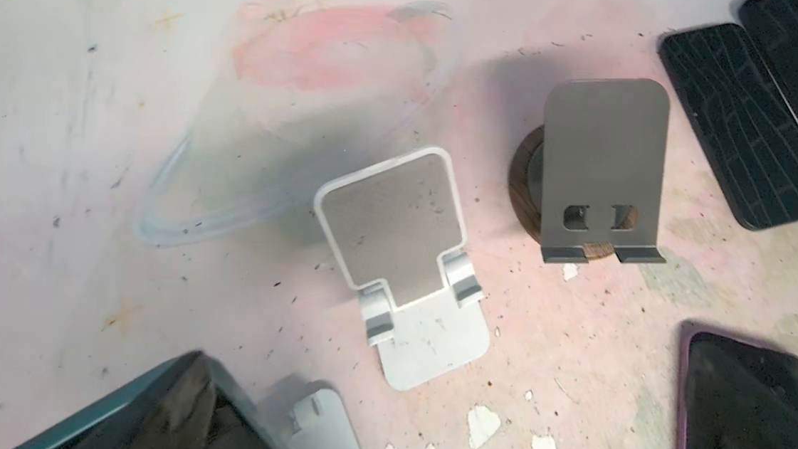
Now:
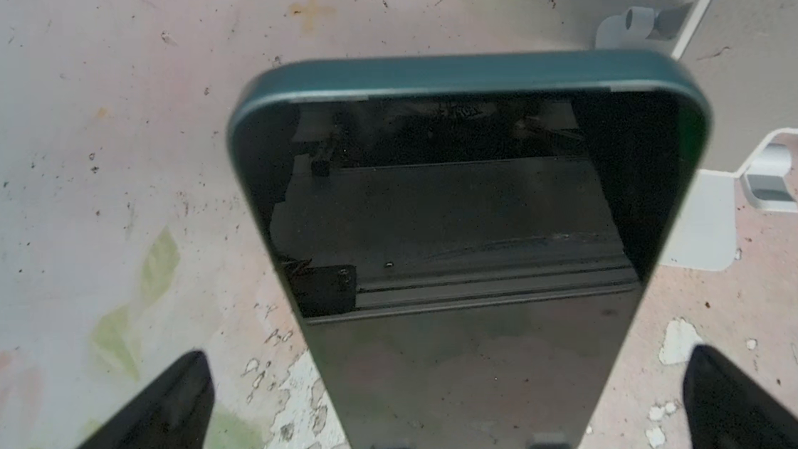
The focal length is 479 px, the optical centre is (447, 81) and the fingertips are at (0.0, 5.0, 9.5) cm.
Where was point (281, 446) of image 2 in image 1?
out of view
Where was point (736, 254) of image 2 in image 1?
[495, 333]
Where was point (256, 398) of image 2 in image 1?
out of view
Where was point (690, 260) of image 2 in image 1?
[462, 358]
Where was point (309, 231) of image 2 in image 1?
out of view
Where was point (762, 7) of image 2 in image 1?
[359, 212]
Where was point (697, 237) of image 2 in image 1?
[459, 339]
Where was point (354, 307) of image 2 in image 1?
out of view
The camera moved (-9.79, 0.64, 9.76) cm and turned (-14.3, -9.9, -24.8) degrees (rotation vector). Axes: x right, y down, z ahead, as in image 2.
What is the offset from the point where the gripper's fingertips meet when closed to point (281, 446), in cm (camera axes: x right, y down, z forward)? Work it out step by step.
Same point in image 1: out of view, so can't triangulate
Estimated depth ≈ 19.8 cm
Right of the camera ≈ -6.8 cm
Down from the camera ≈ 14.1 cm
From the fingertips = (right, down, depth) - fingertips = (-6.8, 14.1, 19.8) - (0.0, 5.0, 9.5) = (-6.8, 9.1, 10.3) cm
Between the fingers? no
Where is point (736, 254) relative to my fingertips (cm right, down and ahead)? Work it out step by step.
Same point in image 1: (495, 333)
Lens distortion: small
With the camera's turn undone = (495, 333) rotated by (14.3, 9.9, 24.8) degrees = (491, 215)
Disparity in x = 491 - 736 = -245 px
Pixels from centre = 491 - 447 = 44 px
Depth = (focal length * move right - pixels from centre * move ahead) / disparity = (479 * (-9.79) - 44 * 9.76) / (-245) = (-4689.41 - 429.44) / (-245) = -5118.85 / (-245) = 20.9 cm
Right of the camera ≈ 12.7 cm
Down from the camera ≈ 7.0 cm
From the fingertips = (right, down, depth) - fingertips = (12.7, 7.0, 20.9) - (0.0, 5.0, 9.5) = (12.7, 2.0, 11.4) cm
Between the fingers? no
